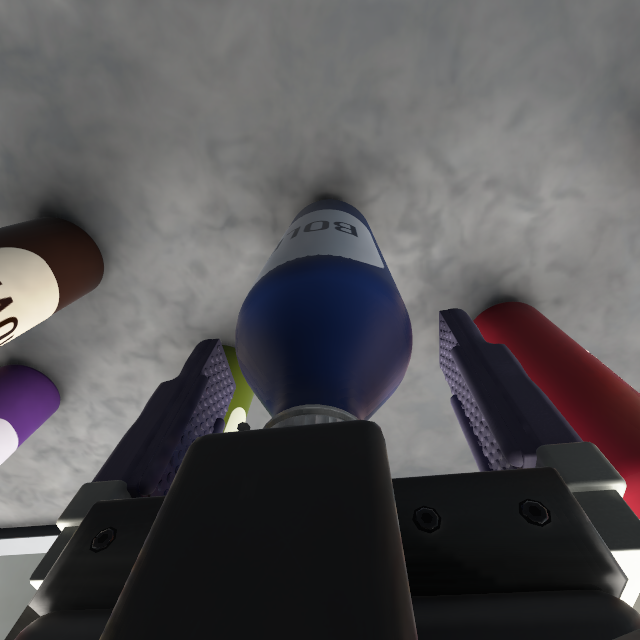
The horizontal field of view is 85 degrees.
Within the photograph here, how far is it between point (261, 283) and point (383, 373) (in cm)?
5.6

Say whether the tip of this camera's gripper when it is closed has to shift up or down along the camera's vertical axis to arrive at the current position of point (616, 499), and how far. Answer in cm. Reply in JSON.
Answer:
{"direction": "down", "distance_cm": 2.1}

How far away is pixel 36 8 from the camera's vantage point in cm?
24.7

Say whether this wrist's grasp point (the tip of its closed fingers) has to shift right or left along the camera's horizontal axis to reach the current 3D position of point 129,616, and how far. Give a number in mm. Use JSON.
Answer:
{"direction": "left", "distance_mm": 24}

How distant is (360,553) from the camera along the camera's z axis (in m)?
0.037

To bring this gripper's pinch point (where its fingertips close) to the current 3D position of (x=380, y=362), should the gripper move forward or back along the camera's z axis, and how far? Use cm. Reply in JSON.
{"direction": "back", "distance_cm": 4.2}

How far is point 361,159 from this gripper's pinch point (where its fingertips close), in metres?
0.191

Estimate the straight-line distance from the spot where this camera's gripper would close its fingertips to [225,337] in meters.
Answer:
0.227

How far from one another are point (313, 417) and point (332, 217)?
0.151 meters

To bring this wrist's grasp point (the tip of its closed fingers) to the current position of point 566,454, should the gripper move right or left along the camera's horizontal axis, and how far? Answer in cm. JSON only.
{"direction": "right", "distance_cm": 4.9}

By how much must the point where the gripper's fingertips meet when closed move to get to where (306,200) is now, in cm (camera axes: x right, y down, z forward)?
(-1.6, -11.5, 14.0)

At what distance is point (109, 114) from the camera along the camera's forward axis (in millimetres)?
274

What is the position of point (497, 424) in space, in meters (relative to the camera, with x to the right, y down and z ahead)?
(0.045, 0.027, 0.090)

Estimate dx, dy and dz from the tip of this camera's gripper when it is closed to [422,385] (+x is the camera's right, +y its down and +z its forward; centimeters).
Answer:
(10.6, 5.7, 22.0)

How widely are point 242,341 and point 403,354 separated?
60mm

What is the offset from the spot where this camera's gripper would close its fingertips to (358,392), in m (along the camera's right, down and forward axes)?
(0.007, 0.008, -0.053)

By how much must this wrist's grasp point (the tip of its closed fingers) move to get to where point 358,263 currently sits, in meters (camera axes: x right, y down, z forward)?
(0.010, -0.035, -0.025)

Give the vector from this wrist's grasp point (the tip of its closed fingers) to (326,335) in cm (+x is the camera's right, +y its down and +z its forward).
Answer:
(-0.3, -0.9, -4.8)

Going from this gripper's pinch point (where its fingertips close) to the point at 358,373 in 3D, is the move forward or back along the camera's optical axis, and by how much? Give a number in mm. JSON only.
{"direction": "back", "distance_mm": 51}

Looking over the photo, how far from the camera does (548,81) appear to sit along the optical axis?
0.253 meters
